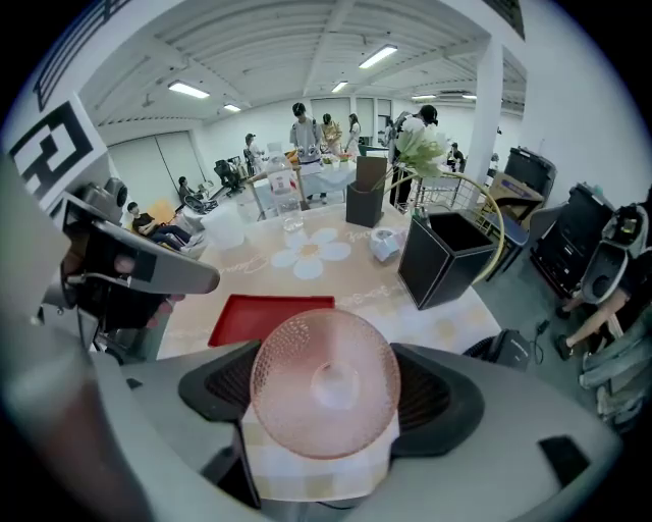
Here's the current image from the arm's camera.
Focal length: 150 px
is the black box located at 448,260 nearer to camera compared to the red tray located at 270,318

Yes.

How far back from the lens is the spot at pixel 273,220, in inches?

About 18.6 in.

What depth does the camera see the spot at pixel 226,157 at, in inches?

About 137.7 in.

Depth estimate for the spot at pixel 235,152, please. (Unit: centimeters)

About 348.5 cm.

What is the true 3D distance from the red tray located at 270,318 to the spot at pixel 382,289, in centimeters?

About 18.9 cm.

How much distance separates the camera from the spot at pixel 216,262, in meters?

About 0.361 m.

